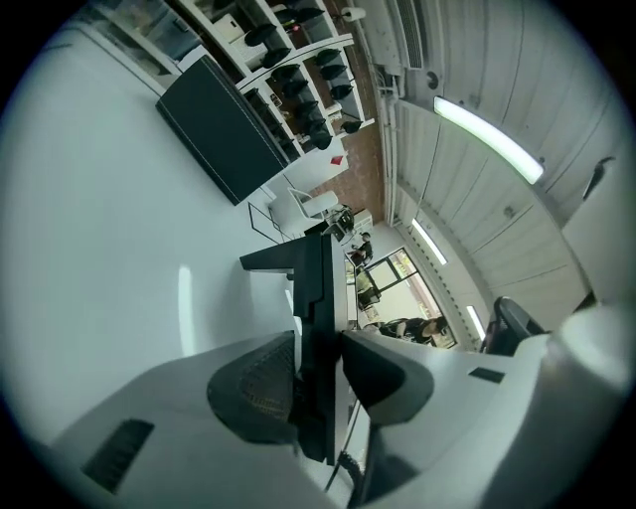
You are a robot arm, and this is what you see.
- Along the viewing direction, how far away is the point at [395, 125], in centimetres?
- Around 179.7 centimetres.
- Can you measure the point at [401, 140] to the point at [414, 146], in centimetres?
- Around 36.9 centimetres.
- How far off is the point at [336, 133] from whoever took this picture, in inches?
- Around 61.7 inches.
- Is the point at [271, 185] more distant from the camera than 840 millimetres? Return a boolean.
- True
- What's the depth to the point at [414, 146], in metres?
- Around 2.144 metres.
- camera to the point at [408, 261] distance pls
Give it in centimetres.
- Around 438.7 centimetres.
